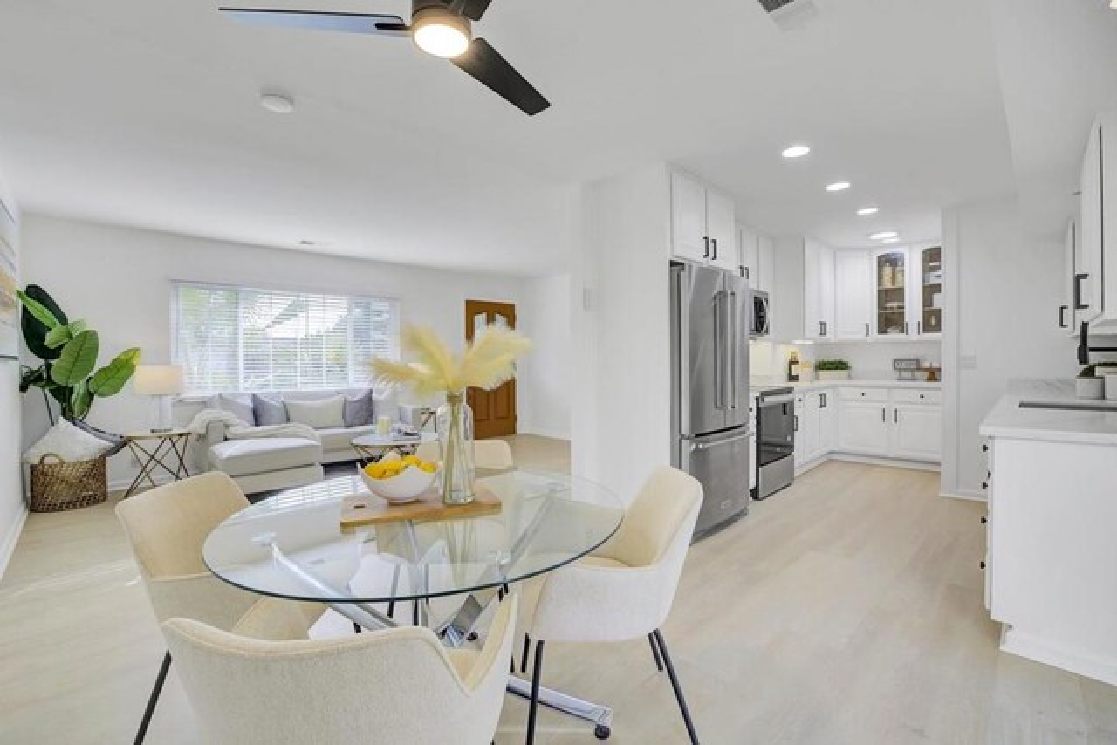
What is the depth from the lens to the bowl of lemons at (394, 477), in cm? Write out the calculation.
Edges: (359, 470), (436, 479)
Physical span across the view ~ 24.2 cm
Span in pixels = sqrt((436 - 359)**2 + (479 - 470)**2) = 78 px
Focal length ~ 540 px
Distance = focal length * physical span / span in pixels = 540 * 24.2 / 78 = 167.5 cm
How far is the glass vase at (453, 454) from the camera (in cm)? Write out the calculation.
Edges: (454, 393), (458, 505)
Physical span across the view ~ 36.5 cm
Span in pixels = sqrt((458 - 454)**2 + (505 - 393)**2) = 112 px
Distance = focal length * physical span / span in pixels = 540 * 36.5 / 112 = 176.0 cm
